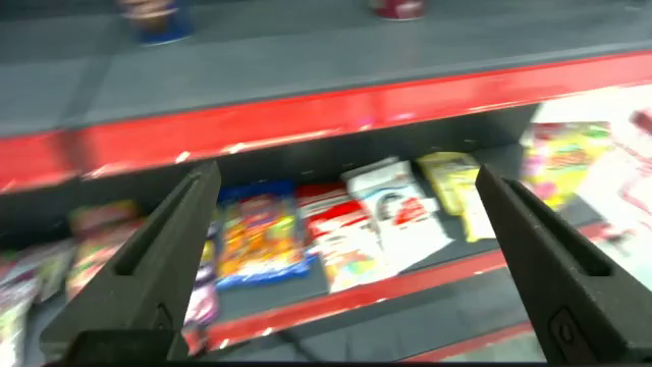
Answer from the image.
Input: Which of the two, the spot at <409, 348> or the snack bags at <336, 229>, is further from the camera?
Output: The spot at <409, 348>
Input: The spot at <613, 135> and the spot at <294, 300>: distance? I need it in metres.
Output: 0.71 metres
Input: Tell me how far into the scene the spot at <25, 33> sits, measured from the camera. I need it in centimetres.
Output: 45 centimetres
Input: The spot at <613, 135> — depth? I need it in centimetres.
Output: 67 centimetres
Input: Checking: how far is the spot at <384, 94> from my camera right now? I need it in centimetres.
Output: 32 centimetres
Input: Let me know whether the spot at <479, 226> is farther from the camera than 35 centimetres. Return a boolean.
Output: True
